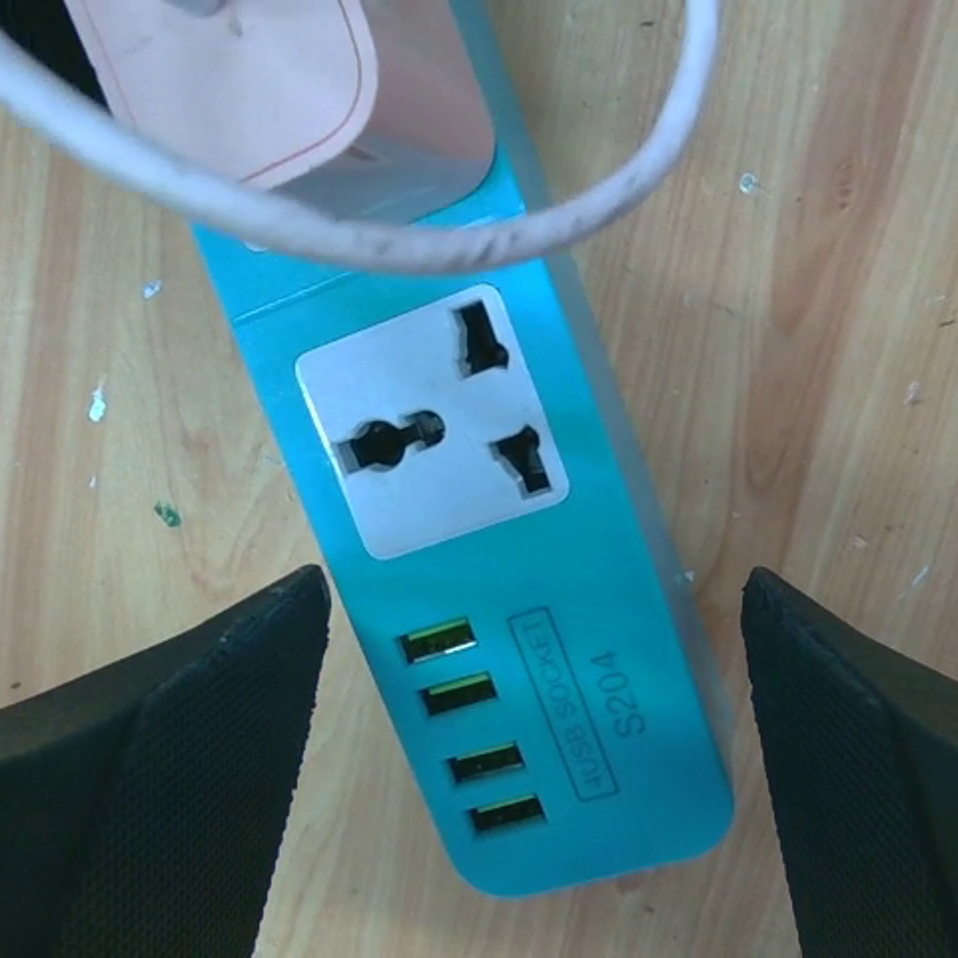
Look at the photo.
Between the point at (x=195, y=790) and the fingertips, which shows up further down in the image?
the point at (x=195, y=790)
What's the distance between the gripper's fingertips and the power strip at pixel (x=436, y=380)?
4.3 centimetres
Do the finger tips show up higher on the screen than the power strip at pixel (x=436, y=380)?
no
